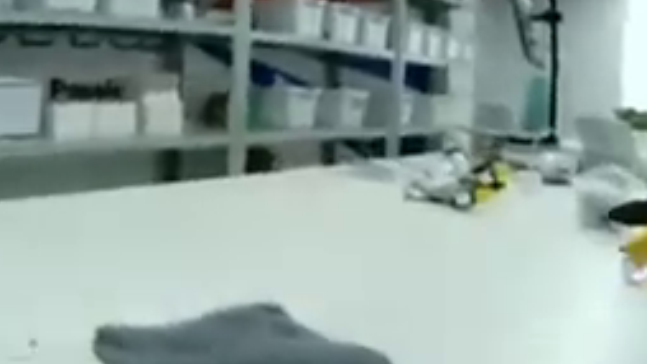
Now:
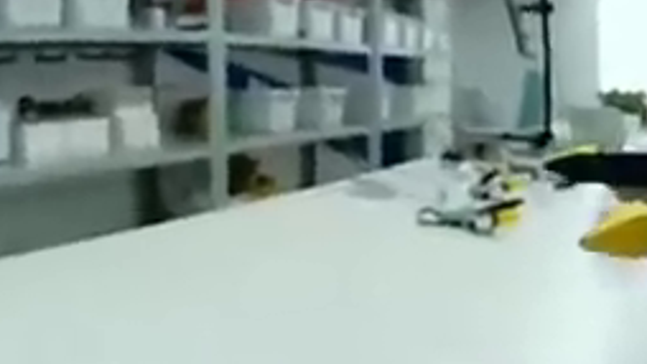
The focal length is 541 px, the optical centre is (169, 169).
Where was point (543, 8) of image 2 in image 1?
[552, 18]
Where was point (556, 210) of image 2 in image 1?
[543, 199]
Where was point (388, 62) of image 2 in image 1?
[411, 69]
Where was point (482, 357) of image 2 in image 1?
[431, 290]
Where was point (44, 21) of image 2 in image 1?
[79, 7]
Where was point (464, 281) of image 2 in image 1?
[433, 240]
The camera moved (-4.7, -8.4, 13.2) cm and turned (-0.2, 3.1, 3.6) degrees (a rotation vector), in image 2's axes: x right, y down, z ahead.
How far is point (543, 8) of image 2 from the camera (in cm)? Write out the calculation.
Same point in image 1: (552, 18)
Lens distortion: too large to triangulate
Depth ≈ 170.6 cm
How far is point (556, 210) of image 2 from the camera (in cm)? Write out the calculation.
Same point in image 1: (543, 199)
Lens distortion: too large to triangulate
Depth ≈ 110.3 cm
